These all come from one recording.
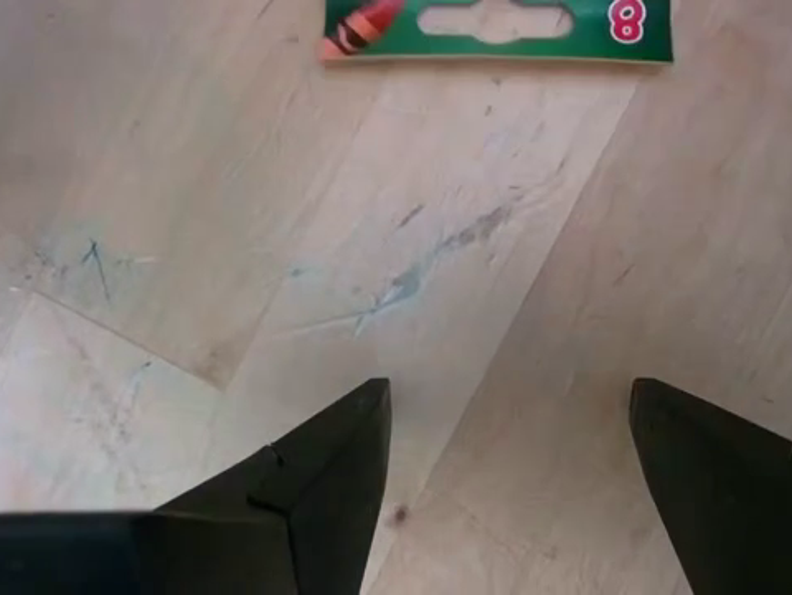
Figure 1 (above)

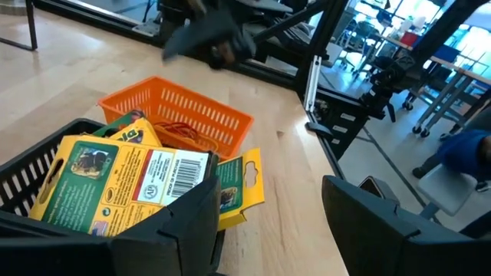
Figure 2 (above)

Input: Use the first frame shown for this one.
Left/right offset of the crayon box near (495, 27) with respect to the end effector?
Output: 0.3 cm left
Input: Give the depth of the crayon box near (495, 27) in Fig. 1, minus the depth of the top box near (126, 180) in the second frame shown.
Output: -6.6 cm
